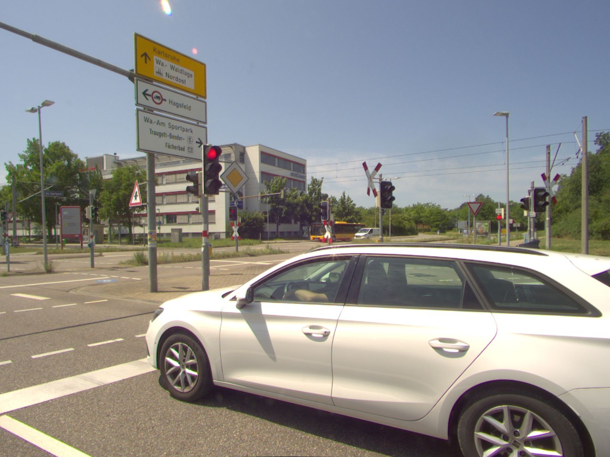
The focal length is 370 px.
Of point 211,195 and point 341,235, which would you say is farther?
point 341,235

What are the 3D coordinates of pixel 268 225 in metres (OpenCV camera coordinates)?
(-6.27, -0.45, 62.91)

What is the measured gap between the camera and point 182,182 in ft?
193

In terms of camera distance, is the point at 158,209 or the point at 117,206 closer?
the point at 117,206

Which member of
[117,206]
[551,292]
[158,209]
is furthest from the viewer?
[158,209]

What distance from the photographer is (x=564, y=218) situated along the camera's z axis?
41686 millimetres

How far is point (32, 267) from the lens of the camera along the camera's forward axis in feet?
59.7

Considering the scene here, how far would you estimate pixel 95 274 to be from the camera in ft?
48.3

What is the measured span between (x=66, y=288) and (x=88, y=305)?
3654mm

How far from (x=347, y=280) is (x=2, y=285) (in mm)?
13089

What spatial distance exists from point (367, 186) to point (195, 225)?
48206mm

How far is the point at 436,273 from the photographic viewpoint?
8.92ft

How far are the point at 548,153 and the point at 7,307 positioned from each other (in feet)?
105

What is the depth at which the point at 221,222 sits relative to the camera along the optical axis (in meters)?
55.6

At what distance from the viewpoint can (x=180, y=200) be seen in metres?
59.1

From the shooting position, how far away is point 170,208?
196 ft

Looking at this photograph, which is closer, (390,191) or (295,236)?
(390,191)

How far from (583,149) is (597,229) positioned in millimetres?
21130

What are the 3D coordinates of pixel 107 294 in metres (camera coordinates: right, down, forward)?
(-5.36, 1.73, 9.85)

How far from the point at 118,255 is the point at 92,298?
1940 cm

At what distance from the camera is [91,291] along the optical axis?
10383 millimetres

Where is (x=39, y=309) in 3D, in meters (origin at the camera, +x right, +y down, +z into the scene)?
(-5.66, 1.66, 7.64)

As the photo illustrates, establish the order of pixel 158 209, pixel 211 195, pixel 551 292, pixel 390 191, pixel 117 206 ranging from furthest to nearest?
pixel 158 209, pixel 117 206, pixel 390 191, pixel 211 195, pixel 551 292
